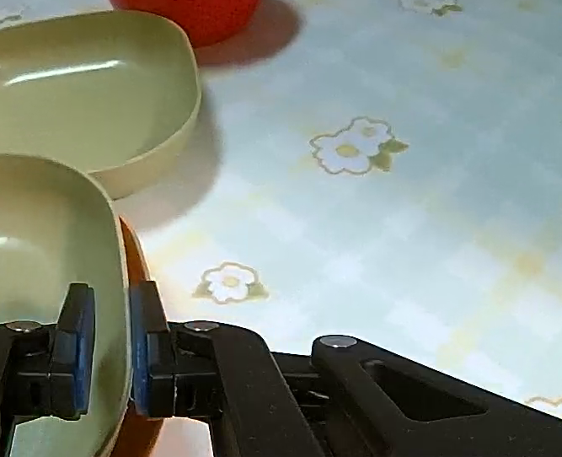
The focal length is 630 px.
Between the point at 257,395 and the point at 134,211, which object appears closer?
the point at 257,395

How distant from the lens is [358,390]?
0.265 ft

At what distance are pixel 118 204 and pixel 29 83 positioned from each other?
0.119 meters

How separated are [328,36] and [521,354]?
23.4 cm

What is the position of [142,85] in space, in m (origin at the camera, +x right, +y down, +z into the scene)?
(-0.073, -0.076, 0.326)

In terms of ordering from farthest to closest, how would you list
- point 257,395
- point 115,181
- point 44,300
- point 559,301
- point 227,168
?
point 227,168, point 115,181, point 559,301, point 44,300, point 257,395

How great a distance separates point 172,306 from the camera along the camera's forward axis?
22.8 centimetres

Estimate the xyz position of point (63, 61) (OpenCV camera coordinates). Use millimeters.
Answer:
(-123, -95, 337)

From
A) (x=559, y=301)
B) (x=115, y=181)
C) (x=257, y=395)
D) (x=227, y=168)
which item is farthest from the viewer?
(x=227, y=168)

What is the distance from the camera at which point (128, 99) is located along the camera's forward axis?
32.0cm

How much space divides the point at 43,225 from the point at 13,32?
201mm

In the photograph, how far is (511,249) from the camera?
0.818 feet

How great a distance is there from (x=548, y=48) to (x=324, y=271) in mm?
236

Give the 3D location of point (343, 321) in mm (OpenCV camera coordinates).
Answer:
(23, 33, 225)

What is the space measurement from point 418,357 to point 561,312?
0.206 feet

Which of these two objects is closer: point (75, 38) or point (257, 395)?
point (257, 395)

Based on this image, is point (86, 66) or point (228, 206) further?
point (86, 66)

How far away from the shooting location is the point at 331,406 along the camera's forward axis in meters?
0.085

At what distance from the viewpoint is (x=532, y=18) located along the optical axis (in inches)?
15.56

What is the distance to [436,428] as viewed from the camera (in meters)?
0.072

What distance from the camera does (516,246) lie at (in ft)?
0.822

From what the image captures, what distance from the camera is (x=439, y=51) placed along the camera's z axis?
36.1 centimetres

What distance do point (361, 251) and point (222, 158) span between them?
8.3cm
